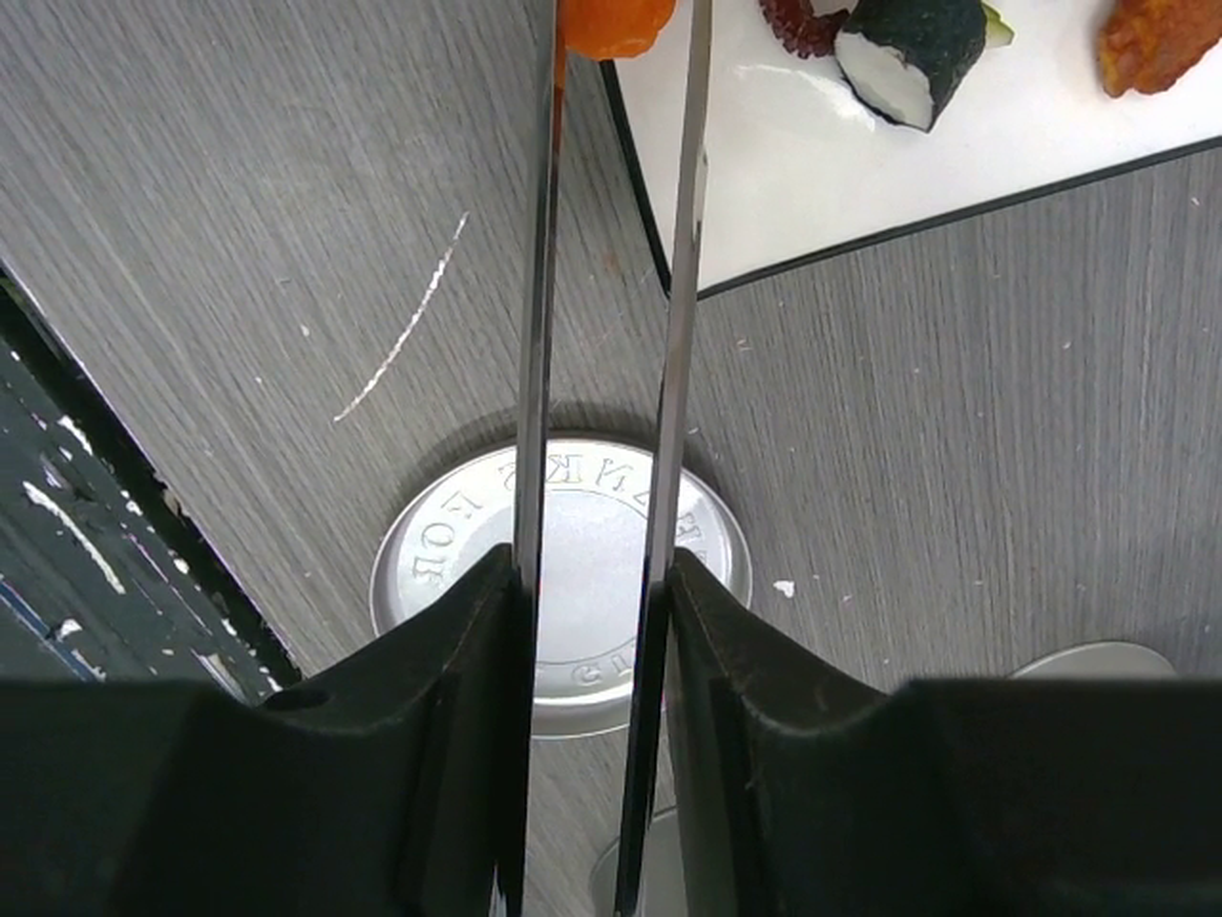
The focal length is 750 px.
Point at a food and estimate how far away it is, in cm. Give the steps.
Pixel: (604, 29)
Endpoints: (562, 29), (661, 29)
Span in pixels = 661 − 562 = 99 px
Real span ≈ 1.9 cm
Depth = focal length × real span ÷ span in pixels = 750 × 1.9 ÷ 99 = 14.4 cm
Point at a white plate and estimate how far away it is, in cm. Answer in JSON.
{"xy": [812, 176], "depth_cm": 20.1}
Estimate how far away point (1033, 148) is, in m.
0.206
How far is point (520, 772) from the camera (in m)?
0.120
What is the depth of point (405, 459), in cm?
25.2
